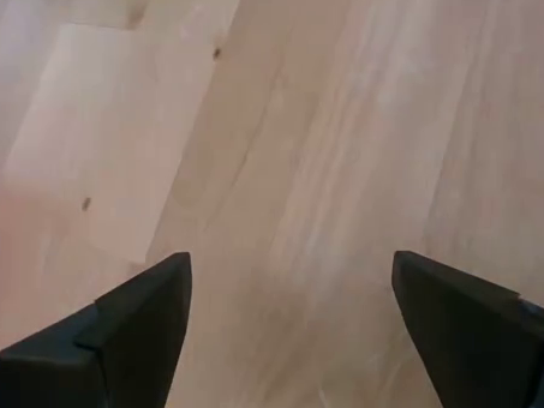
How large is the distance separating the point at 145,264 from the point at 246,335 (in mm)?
48

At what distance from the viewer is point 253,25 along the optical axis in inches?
6.28

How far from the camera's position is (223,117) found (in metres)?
0.153

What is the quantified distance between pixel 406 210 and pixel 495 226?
2.6cm

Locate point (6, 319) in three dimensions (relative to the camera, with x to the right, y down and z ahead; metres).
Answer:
(-0.113, 0.049, 0.159)

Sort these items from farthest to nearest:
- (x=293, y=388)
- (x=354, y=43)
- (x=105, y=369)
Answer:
(x=354, y=43) > (x=293, y=388) > (x=105, y=369)

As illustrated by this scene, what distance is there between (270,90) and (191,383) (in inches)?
4.37

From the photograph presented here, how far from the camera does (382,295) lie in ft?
0.406

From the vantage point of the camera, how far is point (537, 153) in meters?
0.122

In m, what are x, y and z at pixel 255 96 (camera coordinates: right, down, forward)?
(-0.007, -0.042, 0.152)

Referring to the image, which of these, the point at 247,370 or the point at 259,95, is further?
the point at 259,95

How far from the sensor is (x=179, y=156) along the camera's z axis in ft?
0.507

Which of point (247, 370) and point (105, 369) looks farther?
point (247, 370)

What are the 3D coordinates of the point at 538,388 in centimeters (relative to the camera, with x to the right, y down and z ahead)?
(4.0, 2.8, 6.0)

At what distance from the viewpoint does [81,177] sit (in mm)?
165

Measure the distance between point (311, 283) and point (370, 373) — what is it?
3.2cm

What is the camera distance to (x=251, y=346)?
131 millimetres

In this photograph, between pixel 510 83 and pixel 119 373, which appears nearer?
pixel 119 373

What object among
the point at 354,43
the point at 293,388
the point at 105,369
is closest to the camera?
the point at 105,369

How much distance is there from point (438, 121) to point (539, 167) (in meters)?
0.032

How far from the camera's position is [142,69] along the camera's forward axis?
0.557 feet

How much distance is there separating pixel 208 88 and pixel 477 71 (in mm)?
98

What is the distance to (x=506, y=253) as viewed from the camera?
0.387ft
